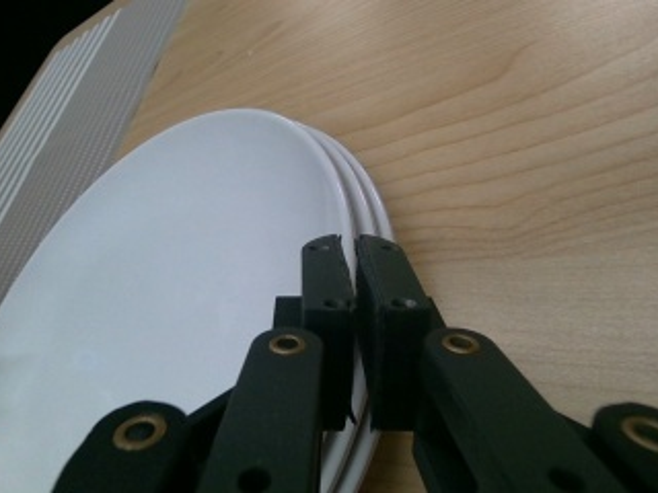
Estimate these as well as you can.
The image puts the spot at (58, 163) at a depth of 14.5in.
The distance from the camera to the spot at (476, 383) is 2.4in.
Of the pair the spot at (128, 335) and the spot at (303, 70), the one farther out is the spot at (303, 70).
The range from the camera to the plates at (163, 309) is 7.4in.
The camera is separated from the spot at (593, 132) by 5.2in.
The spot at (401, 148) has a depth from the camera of 6.7in.
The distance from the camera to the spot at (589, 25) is 6.0in.
